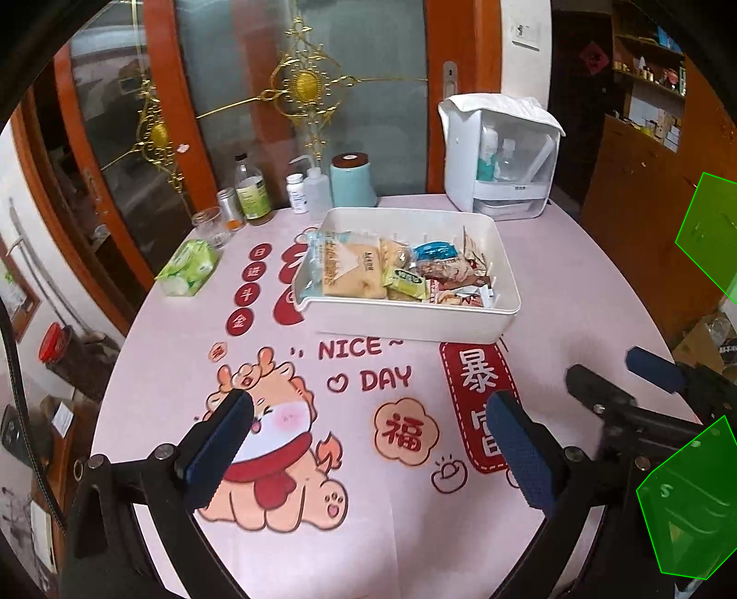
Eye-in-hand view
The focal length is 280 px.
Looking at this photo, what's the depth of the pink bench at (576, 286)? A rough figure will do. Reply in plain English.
Around 46 centimetres.
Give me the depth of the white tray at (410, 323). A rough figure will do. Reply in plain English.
Roughly 37 centimetres from the viewpoint.
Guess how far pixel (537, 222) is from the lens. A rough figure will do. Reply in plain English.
It's about 62 centimetres away.
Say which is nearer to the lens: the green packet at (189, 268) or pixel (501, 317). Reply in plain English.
Going with pixel (501, 317).
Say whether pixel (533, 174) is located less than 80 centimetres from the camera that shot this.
Yes.
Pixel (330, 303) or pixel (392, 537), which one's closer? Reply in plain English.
It looks like pixel (392, 537) is nearer.
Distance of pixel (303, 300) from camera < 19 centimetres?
No.
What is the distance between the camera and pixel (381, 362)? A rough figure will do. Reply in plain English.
I'd say 38 centimetres.
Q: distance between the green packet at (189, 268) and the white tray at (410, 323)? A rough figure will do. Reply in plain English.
I'd say 47 centimetres.
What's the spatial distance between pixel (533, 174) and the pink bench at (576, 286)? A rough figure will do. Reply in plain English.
I get 27 centimetres.
